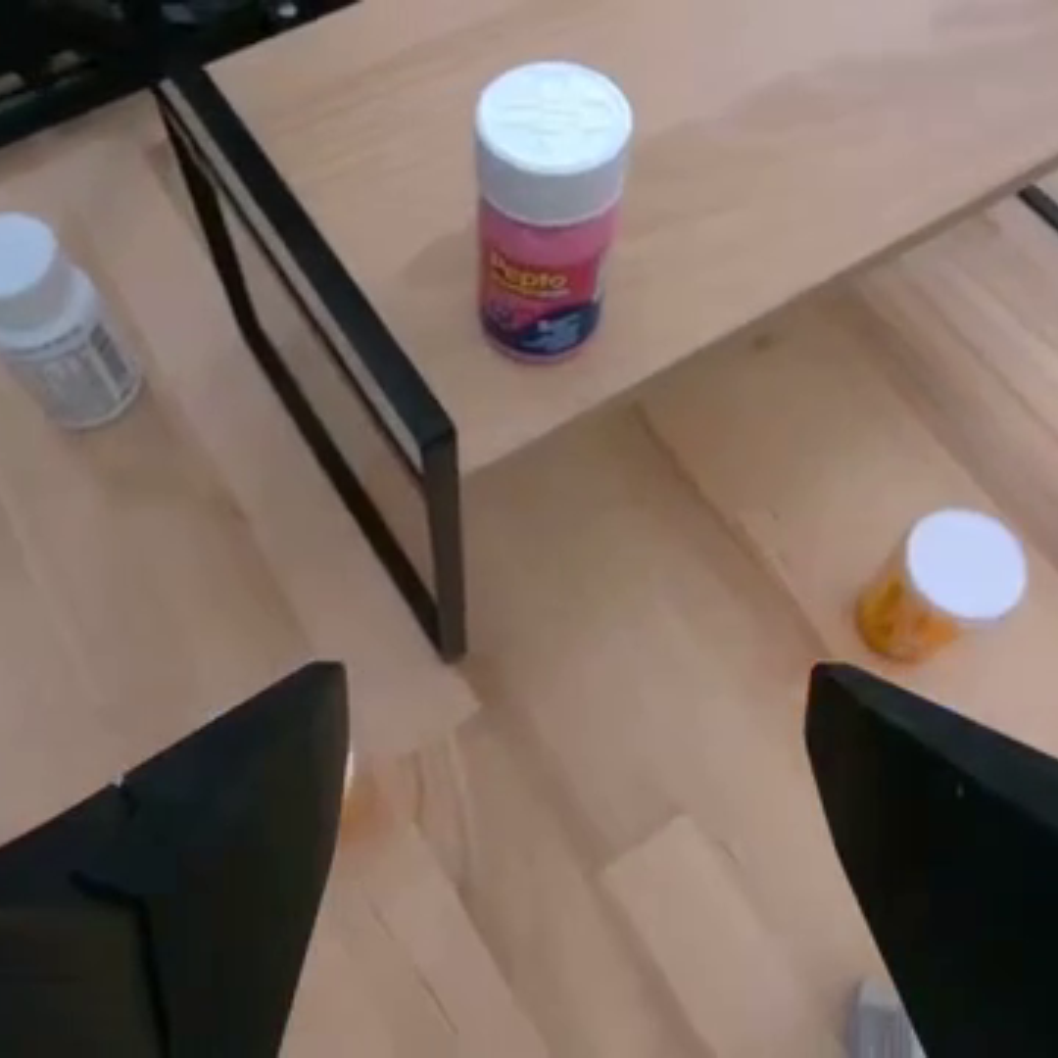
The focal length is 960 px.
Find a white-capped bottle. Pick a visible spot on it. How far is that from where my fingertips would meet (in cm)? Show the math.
Where the fingertips would meet: at (589, 699), depth ≈ 10.9 cm
White-capped bottle: at (19, 280), depth ≈ 37.2 cm
Ahead = object depth − fingertip depth = 37.2 − 10.9 = 26.3 cm
Right of the fingertips ≈ -19.8 cm
Down from the fingertips ≈ -11.9 cm
Straight-line distance = √(ahead² + right² + down²) = √(26.3² + (-19.8)² + (-11.9)²) = 35.0 cm
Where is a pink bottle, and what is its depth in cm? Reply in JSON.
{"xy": [553, 121], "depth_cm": 23.0}
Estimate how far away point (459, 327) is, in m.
0.30
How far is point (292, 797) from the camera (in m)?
0.09
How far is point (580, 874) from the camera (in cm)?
37.0
